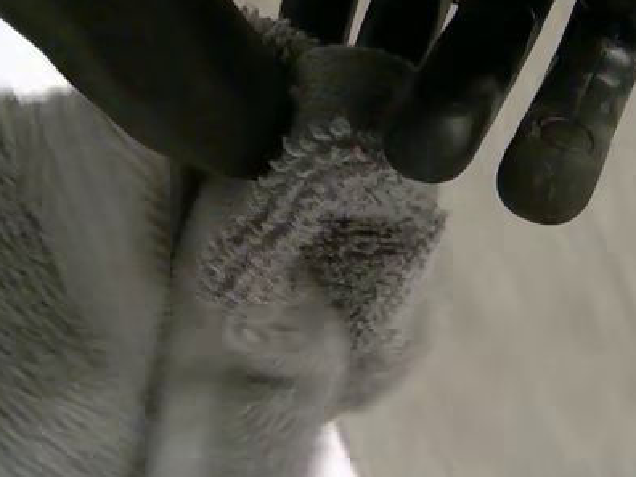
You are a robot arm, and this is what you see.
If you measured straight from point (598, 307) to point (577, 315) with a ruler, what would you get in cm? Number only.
1.9
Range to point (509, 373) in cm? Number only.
57.4
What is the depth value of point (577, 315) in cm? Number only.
55.2
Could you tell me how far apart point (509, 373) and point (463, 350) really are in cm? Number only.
4.6
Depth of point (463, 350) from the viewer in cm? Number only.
58.6
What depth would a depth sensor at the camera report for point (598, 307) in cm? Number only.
54.6
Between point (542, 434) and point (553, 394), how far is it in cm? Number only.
3.9
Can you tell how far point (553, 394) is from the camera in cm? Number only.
56.3
